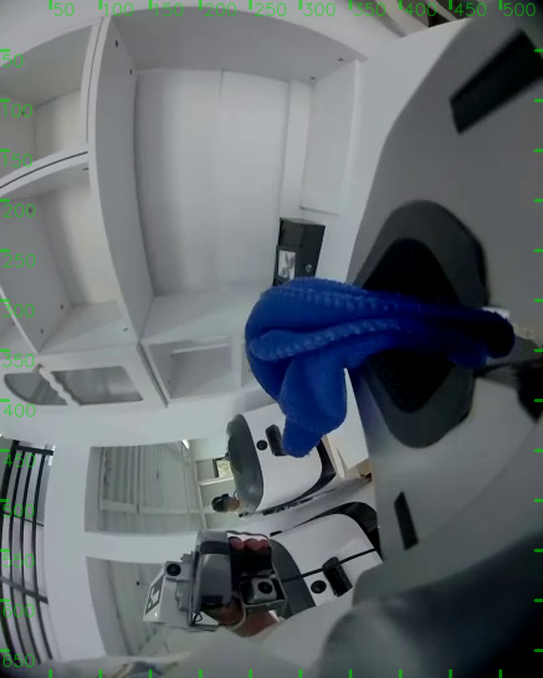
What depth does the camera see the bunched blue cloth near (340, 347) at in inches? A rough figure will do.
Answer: 3in
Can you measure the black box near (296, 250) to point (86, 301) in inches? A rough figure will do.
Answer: 28in
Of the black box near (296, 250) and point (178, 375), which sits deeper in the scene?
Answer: point (178, 375)
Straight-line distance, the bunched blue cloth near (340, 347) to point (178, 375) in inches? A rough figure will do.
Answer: 27in
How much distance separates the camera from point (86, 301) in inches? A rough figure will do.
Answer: 18in
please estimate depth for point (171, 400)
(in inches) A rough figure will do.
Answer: 22in
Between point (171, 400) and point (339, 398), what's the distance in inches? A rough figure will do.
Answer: 25in
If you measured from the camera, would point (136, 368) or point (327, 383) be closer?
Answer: point (327, 383)
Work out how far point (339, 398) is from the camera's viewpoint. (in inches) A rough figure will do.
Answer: 4in
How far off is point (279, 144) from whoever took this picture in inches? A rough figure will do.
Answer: 15in
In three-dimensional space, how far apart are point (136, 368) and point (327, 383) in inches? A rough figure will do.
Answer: 20in
